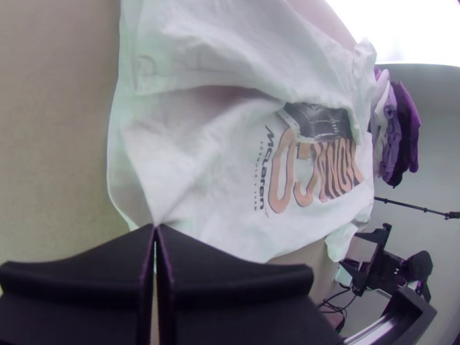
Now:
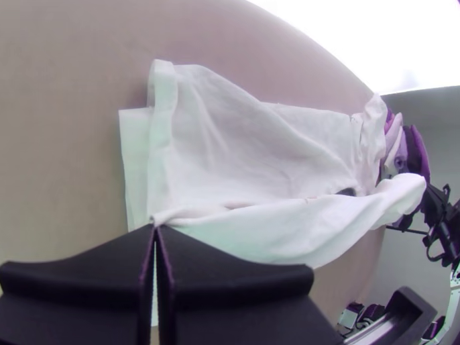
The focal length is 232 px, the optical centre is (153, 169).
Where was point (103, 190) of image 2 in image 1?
[91, 18]
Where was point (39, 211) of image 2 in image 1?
[7, 37]
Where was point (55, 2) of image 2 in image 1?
out of view
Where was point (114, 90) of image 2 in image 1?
out of view
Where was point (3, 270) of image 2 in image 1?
on the gripper
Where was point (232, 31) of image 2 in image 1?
out of view
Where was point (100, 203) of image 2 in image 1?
[84, 31]
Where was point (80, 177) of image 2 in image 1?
[66, 3]
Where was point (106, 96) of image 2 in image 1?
out of view
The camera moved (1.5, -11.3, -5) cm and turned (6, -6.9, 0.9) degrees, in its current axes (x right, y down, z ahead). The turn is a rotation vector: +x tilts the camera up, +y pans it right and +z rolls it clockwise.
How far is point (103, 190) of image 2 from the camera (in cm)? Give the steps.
Same point in image 1: (91, 18)
Lens distortion: too large to triangulate
Depth: about 20.4 cm
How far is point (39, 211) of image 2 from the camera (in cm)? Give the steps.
Same point in image 1: (7, 37)
Lens distortion: too large to triangulate
Depth: about 18.6 cm
